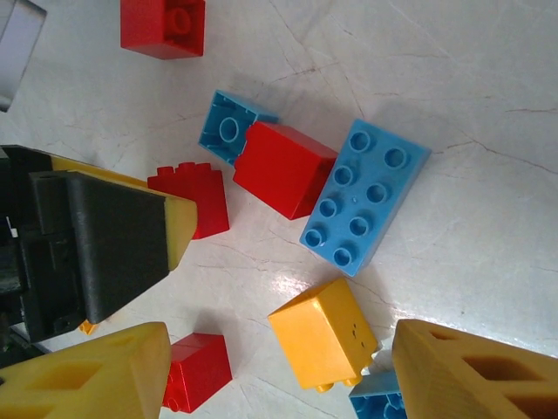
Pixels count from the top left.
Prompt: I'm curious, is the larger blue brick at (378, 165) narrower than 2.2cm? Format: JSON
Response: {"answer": false}

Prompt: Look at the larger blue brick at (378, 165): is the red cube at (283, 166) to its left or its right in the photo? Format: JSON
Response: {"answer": "left"}

